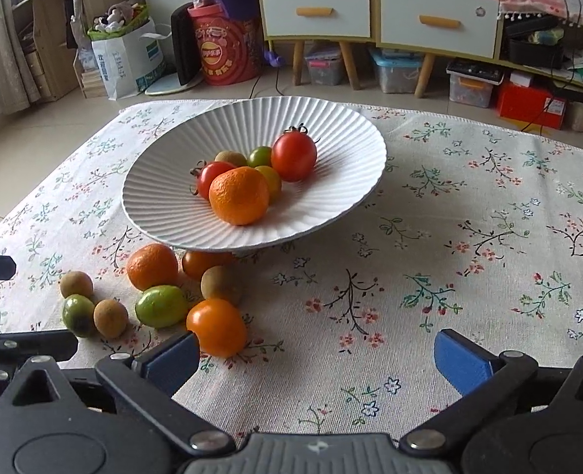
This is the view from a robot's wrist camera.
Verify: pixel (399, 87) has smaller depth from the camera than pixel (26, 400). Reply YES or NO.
NO

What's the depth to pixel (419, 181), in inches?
11.9 inches

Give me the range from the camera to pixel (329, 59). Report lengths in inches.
45.9 inches

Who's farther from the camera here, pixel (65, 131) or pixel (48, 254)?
pixel (65, 131)

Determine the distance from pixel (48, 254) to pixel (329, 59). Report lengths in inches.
44.5 inches

